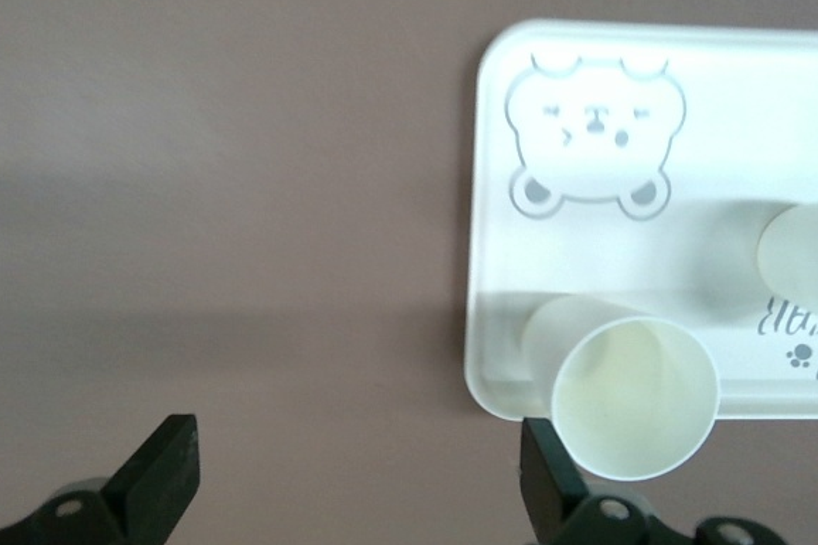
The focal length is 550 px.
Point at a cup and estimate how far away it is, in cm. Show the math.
Pixel: (800, 248)
Endpoints: (799, 205), (799, 305)
Size in pixels = 305 - 205 = 100 px
Real size: about 5.6 cm
Depth = focal length * real size / size in pixels = 550 * 5.6 / 100 = 30.8 cm
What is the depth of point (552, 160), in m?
0.306
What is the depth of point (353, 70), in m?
0.297
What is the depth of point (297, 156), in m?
0.302
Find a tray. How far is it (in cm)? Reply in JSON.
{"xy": [641, 149], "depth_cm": 30.8}
